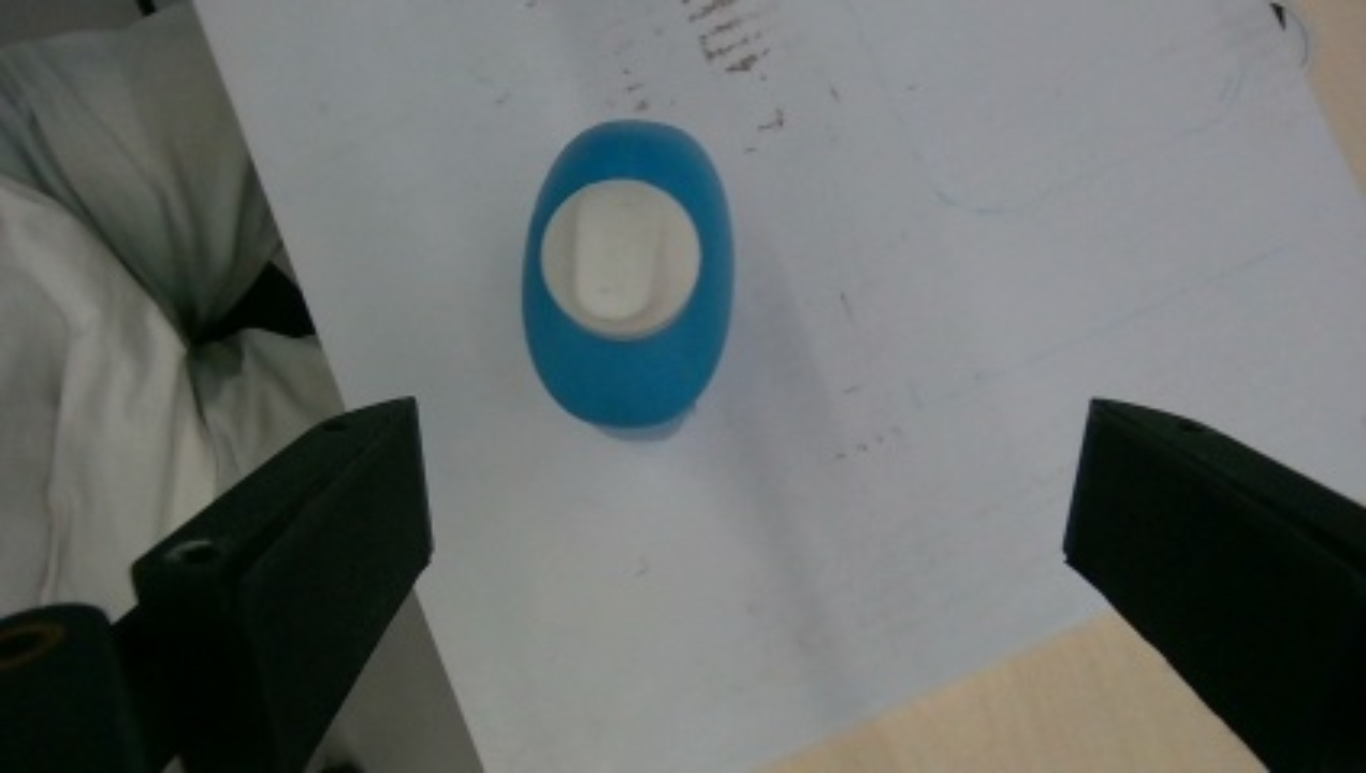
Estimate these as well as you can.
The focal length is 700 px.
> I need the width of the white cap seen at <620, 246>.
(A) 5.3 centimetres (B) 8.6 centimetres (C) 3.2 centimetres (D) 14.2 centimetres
C
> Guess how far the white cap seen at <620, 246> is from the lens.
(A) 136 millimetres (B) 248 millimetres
A
